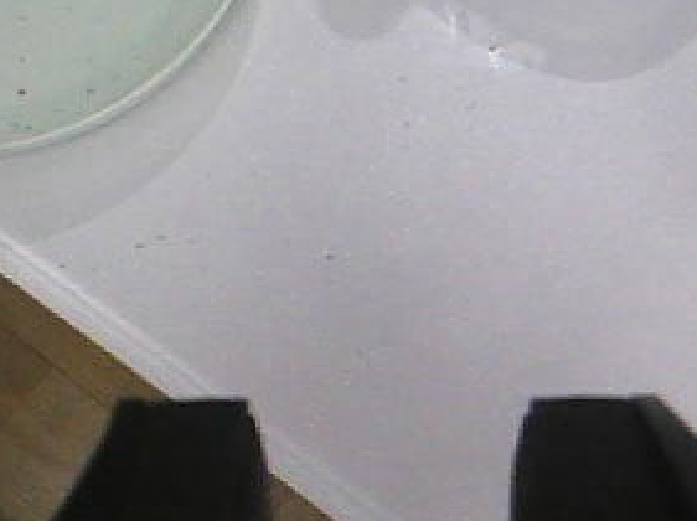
point (437, 130) depth value:
37.6 cm.
point (100, 517) or point (569, 110) nearer camera:
Point (100, 517).
distance point (298, 390) to point (162, 341):
4.2 cm.
3D dist point (100, 517) to point (331, 107):
29.3 cm.
distance from camera to point (162, 341):
35.6 cm.
